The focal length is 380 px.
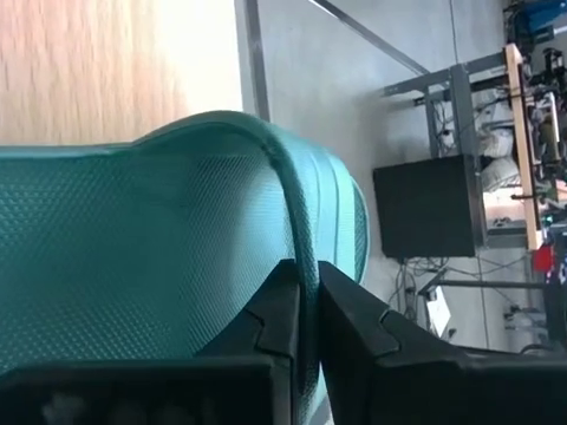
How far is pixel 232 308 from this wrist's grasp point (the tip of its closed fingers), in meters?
0.036

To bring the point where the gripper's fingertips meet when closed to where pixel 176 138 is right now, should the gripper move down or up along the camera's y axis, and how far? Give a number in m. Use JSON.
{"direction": "up", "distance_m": 0.040}

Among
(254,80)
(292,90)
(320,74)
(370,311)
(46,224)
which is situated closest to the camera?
(370,311)

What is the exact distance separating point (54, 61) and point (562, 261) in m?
3.537

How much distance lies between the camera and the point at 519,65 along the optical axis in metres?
2.382

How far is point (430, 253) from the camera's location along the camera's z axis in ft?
7.906

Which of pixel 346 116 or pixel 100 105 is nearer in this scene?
pixel 100 105

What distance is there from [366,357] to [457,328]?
3.694 meters

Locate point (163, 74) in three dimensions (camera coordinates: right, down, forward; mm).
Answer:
(-47, -54, 150)

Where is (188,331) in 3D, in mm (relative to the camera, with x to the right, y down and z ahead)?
(-30, 37, 120)

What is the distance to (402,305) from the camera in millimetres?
2768

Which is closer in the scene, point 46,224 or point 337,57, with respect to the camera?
point 46,224

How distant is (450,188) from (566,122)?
987mm

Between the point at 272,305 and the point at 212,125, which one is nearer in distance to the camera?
the point at 272,305

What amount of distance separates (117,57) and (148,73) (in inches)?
0.50

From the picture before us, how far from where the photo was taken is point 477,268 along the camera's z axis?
314.1 centimetres

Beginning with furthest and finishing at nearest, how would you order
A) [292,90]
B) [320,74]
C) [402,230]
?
[402,230], [320,74], [292,90]

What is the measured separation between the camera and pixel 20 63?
111mm

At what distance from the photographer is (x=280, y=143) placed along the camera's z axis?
98mm

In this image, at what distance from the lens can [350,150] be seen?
7.752 feet

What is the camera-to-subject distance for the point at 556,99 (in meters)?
2.513

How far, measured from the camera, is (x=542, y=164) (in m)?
2.467

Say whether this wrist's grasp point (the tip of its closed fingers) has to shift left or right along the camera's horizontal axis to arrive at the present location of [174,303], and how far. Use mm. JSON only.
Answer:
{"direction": "left", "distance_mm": 42}

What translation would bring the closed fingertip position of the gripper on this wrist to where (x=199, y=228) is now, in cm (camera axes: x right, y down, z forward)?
(-3.6, -1.3, 1.5)

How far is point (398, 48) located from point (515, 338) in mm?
3580

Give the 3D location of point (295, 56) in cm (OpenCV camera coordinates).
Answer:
(6.3, -80.8, 198.2)

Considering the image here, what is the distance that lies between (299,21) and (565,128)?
1860 mm
